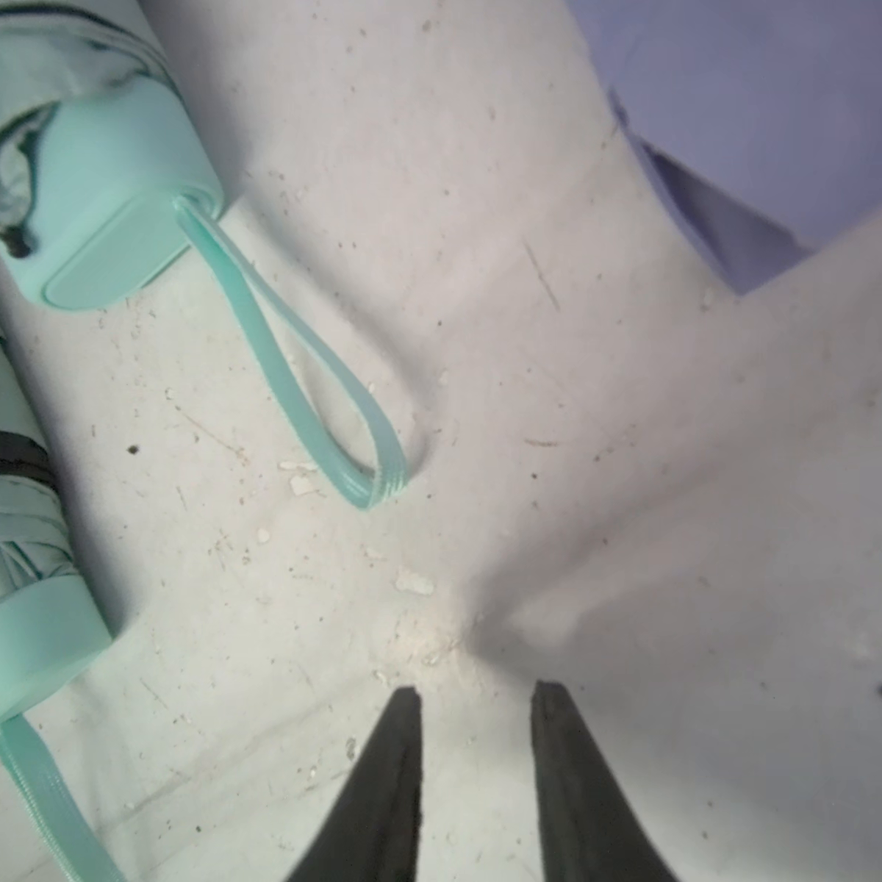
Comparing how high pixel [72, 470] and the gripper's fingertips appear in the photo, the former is higher.
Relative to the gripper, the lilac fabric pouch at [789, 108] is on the right.
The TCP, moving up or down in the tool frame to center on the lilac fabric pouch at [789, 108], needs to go 9.4 centimeters up.
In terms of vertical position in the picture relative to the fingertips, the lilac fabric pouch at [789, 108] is further up.
